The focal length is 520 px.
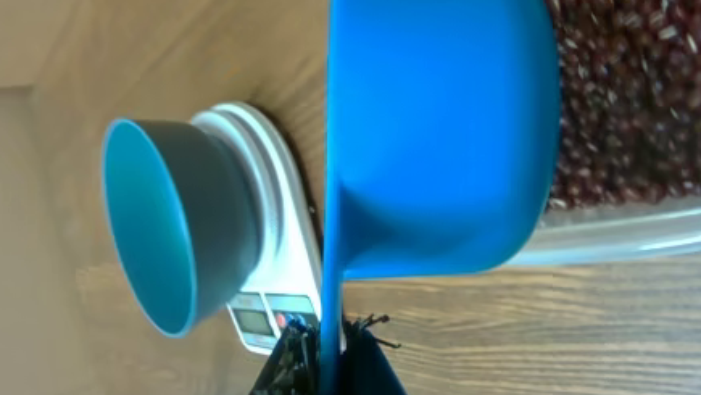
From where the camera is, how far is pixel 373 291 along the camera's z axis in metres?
0.37

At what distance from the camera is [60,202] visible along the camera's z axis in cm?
102.6

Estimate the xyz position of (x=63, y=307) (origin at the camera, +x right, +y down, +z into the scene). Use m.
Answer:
(-0.581, 0.221, 1.061)

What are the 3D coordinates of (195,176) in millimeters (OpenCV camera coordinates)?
(-102, -14, 342)

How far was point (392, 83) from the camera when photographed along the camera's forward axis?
3.75 inches

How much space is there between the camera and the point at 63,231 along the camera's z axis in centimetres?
105.1

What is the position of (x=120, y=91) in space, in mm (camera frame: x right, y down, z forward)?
(-297, -137, 659)

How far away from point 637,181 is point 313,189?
9.83 inches

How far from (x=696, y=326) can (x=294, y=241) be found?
0.826 ft

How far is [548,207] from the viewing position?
0.21 meters

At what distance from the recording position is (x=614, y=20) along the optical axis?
0.575 ft

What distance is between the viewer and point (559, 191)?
20.8 centimetres

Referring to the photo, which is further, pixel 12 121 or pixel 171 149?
pixel 12 121

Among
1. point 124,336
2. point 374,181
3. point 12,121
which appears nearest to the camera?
point 374,181

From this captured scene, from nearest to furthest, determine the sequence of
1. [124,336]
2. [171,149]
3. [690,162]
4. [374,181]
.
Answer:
1. [374,181]
2. [690,162]
3. [171,149]
4. [124,336]

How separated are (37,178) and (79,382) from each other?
1.387ft

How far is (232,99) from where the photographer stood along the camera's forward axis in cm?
45.4

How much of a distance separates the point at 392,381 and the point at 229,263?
303 mm

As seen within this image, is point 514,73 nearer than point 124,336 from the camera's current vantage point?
Yes

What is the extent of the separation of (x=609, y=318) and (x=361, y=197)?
0.661 feet

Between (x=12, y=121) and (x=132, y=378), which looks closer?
(x=132, y=378)

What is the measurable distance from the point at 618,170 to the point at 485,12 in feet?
0.37

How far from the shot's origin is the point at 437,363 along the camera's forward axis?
341mm
